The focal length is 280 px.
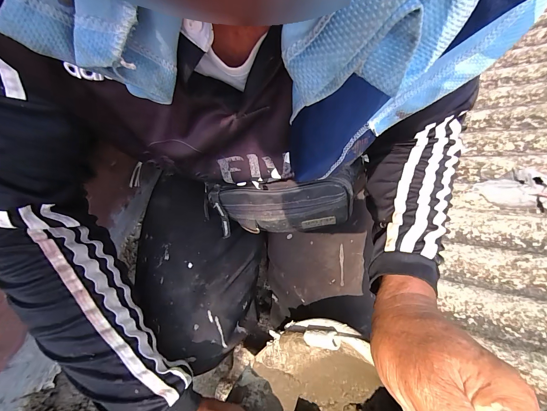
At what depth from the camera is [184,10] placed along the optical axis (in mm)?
155

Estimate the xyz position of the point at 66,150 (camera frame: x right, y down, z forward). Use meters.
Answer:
(-0.173, -0.046, 0.234)

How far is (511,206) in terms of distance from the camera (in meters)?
0.529

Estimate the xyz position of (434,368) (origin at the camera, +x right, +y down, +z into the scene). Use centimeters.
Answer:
(9.4, 9.6, 16.5)

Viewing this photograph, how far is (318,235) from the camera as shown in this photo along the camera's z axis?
42.1 centimetres

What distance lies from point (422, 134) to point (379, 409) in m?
0.321

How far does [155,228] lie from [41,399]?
417 mm

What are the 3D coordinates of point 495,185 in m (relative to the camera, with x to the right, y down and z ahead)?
(0.442, -0.041, 0.558)

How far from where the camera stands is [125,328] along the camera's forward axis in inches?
10.51

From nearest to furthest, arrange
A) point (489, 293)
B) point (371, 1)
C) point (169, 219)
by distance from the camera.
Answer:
1. point (371, 1)
2. point (169, 219)
3. point (489, 293)

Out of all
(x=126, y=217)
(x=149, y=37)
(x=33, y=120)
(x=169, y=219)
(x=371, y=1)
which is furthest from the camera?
(x=126, y=217)

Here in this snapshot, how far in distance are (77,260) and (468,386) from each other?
12.45 inches

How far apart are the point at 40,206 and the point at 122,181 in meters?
0.260

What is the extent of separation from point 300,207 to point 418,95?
6.94 inches

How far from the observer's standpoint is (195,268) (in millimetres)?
357

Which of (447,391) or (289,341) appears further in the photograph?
(289,341)

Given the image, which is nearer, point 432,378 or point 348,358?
point 432,378

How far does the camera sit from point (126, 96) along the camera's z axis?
0.200 meters

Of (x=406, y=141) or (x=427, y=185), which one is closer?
(x=427, y=185)

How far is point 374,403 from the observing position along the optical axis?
341 mm

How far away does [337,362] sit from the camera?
33.6 cm

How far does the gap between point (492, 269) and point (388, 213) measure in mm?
321

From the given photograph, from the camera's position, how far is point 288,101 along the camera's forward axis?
0.245m
